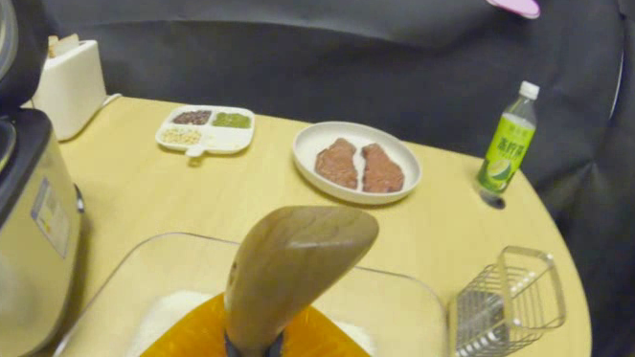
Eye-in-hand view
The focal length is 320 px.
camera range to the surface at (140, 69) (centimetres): 60.9
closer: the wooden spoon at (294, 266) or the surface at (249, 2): wooden spoon at (294, 266)
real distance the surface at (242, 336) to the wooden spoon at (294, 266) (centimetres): 4.2
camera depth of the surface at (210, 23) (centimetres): 57.2
